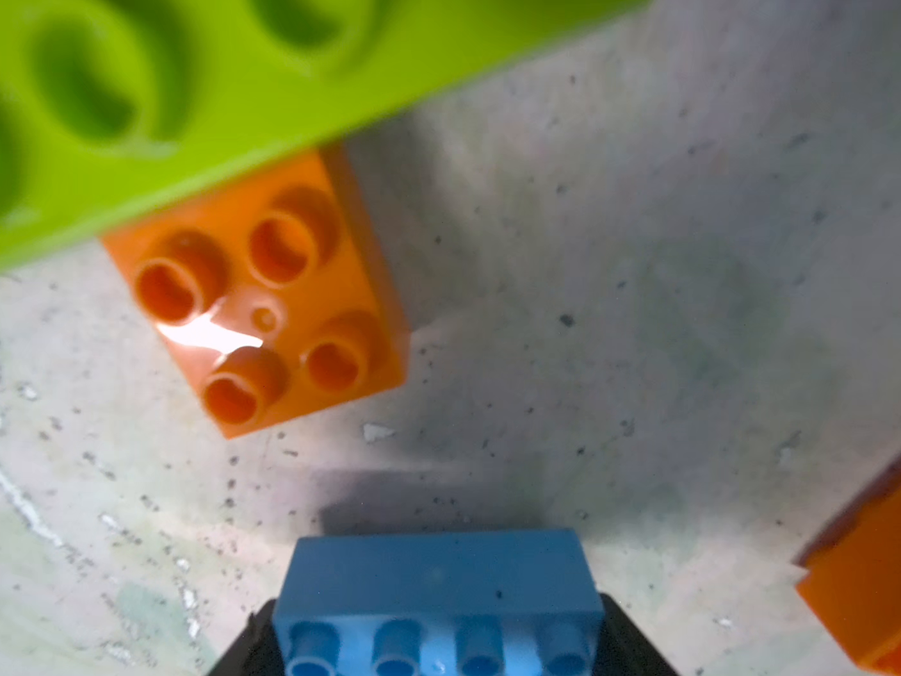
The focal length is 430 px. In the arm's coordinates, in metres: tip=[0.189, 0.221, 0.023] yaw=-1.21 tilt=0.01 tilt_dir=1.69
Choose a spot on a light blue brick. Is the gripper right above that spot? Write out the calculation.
Light blue brick: pixel (438, 569)
Spot straight below the gripper: (430, 613)
Gap right in the image ≈ 0.001 m
Gap up in the image ≈ 0.012 m
Image right, in the arm's axes = (cos(yaw), sin(yaw)) = (cos(-1.21), sin(-1.21)) = (0.353, -0.936)
Image up, in the arm's axes = (-sin(yaw), cos(yaw)) = (0.936, 0.353)
Move = gap right × image right + gap up × image up = 0.001 × (0.353, -0.936) + 0.012 × (0.936, 0.353) = (0.012, 0.003) m
New position = tip + move = (0.189, 0.221) + (0.012, 0.003) = (0.201, 0.224) m
Distance to move = √(0.012² + 0.003²) = 0.012 m
Lined up (within 0.02 m)? 0.012 < 0.02, so yes
